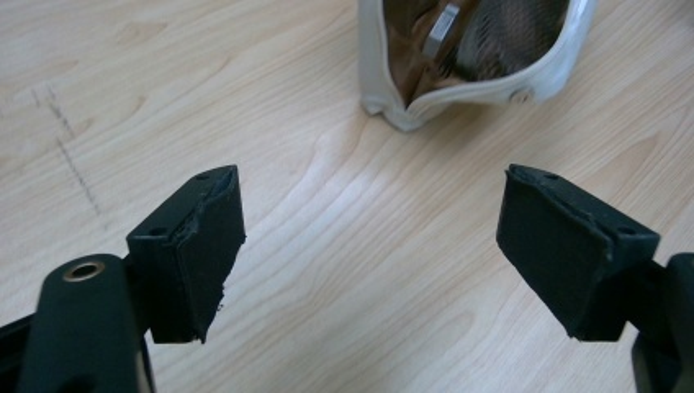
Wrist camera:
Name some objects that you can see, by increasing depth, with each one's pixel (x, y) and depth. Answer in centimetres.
- white open bag: [545, 77]; 16.2 cm
- small silver object: [432, 45]; 25.3 cm

